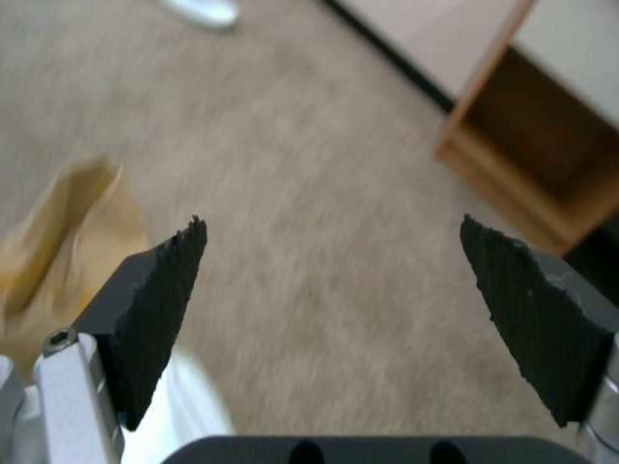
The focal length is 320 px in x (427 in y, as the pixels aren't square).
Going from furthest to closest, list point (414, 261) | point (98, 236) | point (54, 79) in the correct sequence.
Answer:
point (414, 261)
point (54, 79)
point (98, 236)

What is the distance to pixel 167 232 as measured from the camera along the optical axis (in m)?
0.415

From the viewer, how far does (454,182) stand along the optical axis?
33.06 inches

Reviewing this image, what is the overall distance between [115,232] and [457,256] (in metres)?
0.624

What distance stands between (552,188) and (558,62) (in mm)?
350

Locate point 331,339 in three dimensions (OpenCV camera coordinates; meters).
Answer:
(0.029, 0.115, 0.438)

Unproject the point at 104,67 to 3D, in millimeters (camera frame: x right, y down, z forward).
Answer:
(-346, -205, 522)

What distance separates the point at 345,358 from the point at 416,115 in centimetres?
72.4

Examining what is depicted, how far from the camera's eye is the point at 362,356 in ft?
1.462

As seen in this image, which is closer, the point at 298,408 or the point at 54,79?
the point at 298,408

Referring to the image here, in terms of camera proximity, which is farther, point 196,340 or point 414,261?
point 414,261

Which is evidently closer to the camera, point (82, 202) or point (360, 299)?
point (82, 202)

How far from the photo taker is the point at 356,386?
417 millimetres

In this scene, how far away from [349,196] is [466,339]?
0.939 feet

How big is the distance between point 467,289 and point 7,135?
2.476 feet

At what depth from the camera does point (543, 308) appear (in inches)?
3.47

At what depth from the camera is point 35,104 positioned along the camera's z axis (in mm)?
431

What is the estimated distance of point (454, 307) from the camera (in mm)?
583

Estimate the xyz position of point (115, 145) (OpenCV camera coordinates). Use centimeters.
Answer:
(-28.3, -9.2, 45.2)

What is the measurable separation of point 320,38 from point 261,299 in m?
0.748

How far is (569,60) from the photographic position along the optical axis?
70.0cm

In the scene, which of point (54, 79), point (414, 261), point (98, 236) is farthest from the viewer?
point (414, 261)

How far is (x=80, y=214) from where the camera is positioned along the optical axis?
0.341 m
